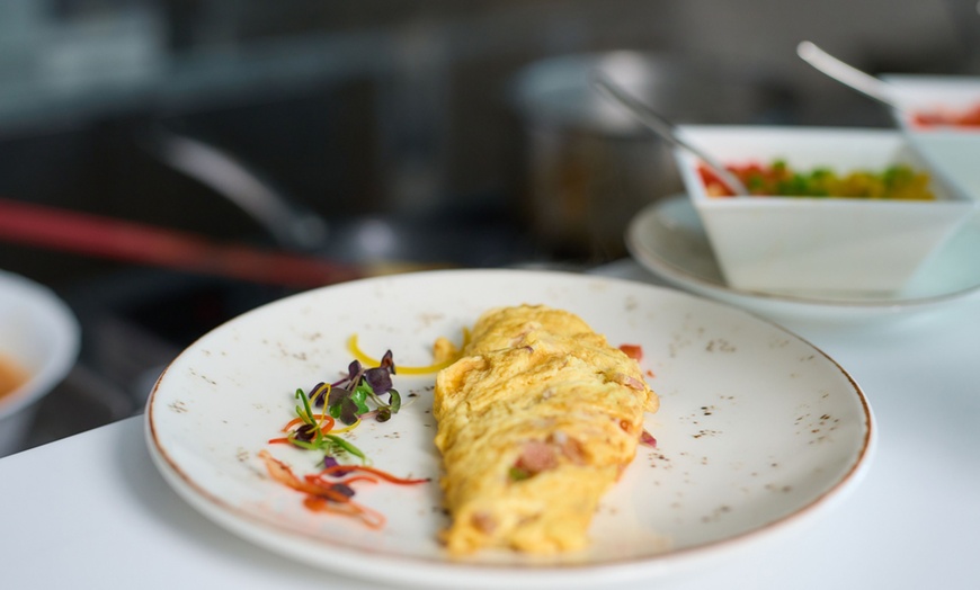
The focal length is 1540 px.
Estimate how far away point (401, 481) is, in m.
0.572
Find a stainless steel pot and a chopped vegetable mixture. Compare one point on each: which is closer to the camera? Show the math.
Stainless steel pot: at (616, 146), depth ≈ 122.4 cm
Chopped vegetable mixture: at (822, 182), depth ≈ 76.7 cm
Comparison: 76.7 < 122.4
Answer: chopped vegetable mixture
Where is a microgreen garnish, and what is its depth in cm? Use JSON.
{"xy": [333, 445], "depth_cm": 58.8}
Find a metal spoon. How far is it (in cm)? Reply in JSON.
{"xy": [664, 128], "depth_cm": 76.5}
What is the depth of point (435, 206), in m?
1.790
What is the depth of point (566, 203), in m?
1.298
